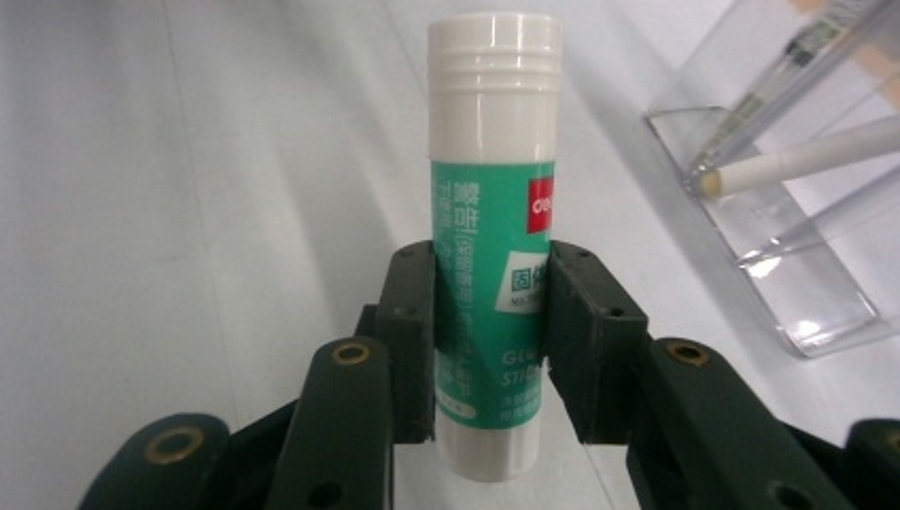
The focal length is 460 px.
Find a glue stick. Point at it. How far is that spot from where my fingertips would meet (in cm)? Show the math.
Where the fingertips would meet: at (485, 289), depth ≈ 11.2 cm
Glue stick: at (491, 47), depth ≈ 7.9 cm
Forward = object depth − fingertip depth = 7.9 − 11.2 = -3.3 cm
Right of the fingertips ≈ -0.2 cm
Down from the fingertips ≈ -4.4 cm
Total distance = √(forward² + right² + down²) = √((-3.3)² + (-0.2)² + (-4.4)²) = 5.5 cm
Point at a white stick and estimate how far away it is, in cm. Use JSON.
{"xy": [845, 147], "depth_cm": 14.4}
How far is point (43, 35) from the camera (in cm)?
16.5
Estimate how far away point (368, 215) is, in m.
0.161
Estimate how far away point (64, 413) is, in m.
0.114
